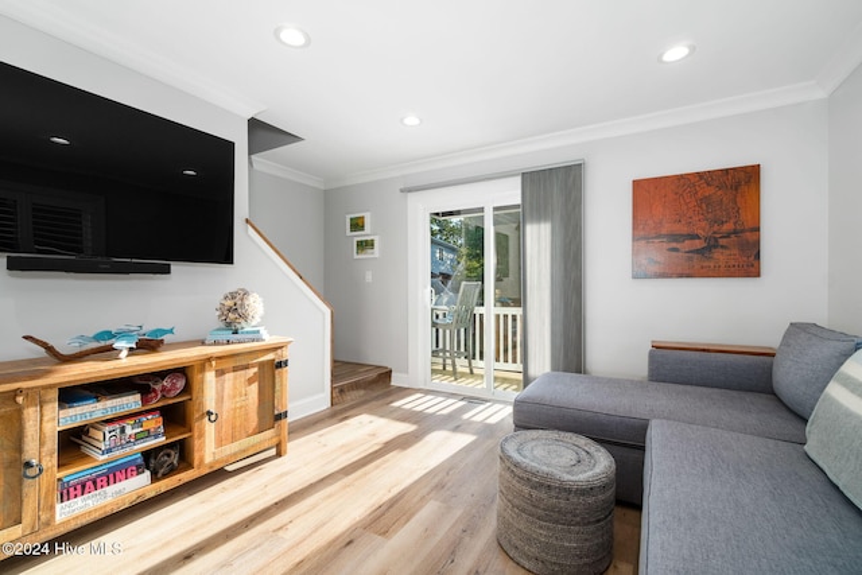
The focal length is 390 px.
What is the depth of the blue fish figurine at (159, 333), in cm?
199.7
